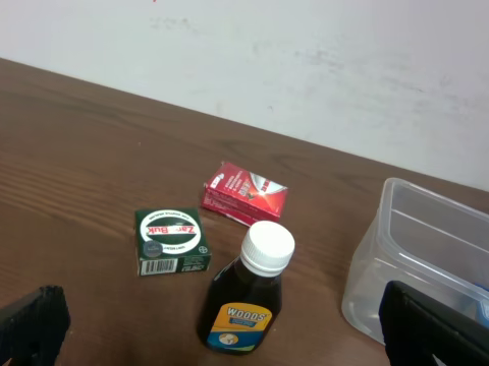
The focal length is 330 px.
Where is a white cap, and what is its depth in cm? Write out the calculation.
Location: (269, 243)
Edge pixels: (254, 273), (279, 224)
Size in the image = sqrt((279 - 254)**2 + (273 - 224)**2) = 55 px
Physical size ~ 3.4 cm
Distance = focal length * physical size / size in the image = 330 * 3.4 / 55 = 20.4 cm
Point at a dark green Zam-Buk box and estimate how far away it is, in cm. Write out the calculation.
Location: (171, 243)
Edge pixels: (138, 242), (205, 239)
Size in the image = sqrt((205 - 138)**2 + (242 - 239)**2) = 67 px
Physical size ~ 6.0 cm
Distance = focal length * physical size / size in the image = 330 * 6.0 / 67 = 29.6 cm
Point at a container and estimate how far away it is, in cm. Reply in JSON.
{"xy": [439, 247], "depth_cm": 31.0}
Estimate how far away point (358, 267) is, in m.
0.293
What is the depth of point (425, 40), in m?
0.479
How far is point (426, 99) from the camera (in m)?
0.524
